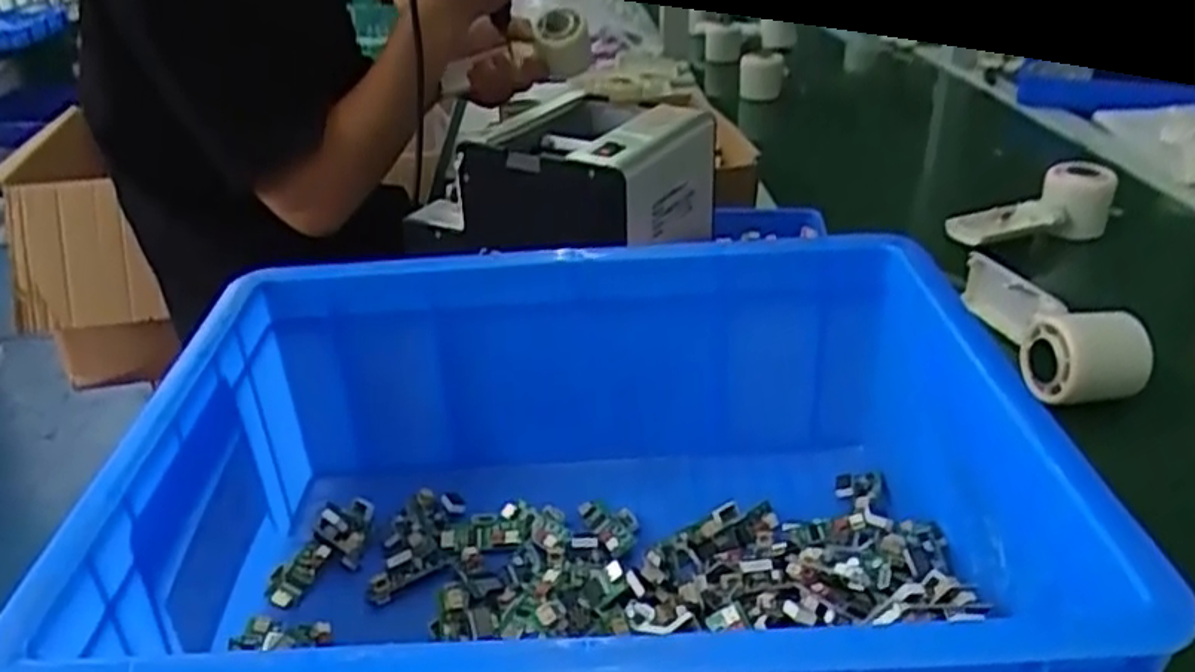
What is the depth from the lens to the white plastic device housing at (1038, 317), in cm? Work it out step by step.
Edges: (960, 297), (1151, 373)
Physical size across the line of sight ≈ 13.8 cm
Apparent size = √((1151 - 960)² + (373 - 297)²) = 206 px
Focal length ≈ 940 px
Depth = focal length × physical size / apparent size = 940 × 13.8 / 206 = 63.0 cm
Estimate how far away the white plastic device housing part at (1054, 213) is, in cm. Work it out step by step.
Edges: (945, 221), (1110, 213)
Physical size across the line of sight ≈ 14.4 cm
Apparent size = √((1110 - 945)² + (221 - 213)²) = 165 px
Depth = focal length × physical size / apparent size = 940 × 14.4 / 165 = 82.0 cm
